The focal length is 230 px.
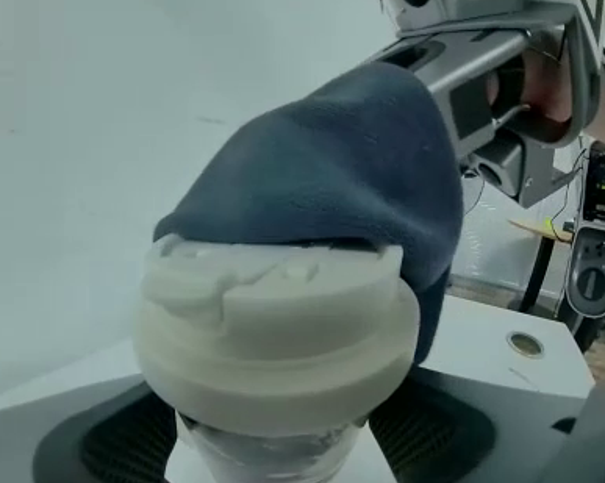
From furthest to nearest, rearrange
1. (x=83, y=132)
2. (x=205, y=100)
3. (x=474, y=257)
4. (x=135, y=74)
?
(x=474, y=257) → (x=205, y=100) → (x=135, y=74) → (x=83, y=132)

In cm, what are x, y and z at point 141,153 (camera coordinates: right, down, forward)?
(-22.4, -13.0, 27.9)

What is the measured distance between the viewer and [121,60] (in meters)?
0.22

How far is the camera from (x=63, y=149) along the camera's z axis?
7.46 inches

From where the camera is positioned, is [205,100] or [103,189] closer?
[103,189]

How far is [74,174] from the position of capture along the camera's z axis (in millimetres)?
206

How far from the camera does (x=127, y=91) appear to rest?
24.2 cm

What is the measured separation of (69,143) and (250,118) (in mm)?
331

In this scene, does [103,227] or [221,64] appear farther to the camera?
[221,64]

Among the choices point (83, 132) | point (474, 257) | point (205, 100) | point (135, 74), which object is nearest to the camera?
point (83, 132)

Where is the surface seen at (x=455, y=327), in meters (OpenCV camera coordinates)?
(0.256, 0.136, 0.349)

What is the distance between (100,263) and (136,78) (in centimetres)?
26.8

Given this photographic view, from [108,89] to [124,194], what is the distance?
148 millimetres

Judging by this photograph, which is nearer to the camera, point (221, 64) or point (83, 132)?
point (83, 132)

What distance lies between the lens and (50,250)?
191 millimetres

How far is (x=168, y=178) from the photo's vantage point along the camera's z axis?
321mm

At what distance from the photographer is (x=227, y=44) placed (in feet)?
1.19

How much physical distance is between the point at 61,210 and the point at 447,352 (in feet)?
1.80

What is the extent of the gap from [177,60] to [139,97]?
0.10m

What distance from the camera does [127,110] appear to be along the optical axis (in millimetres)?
249

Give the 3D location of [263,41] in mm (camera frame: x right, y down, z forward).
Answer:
(-70, -443, 431)

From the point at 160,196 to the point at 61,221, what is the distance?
144mm

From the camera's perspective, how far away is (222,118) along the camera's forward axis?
38.8cm
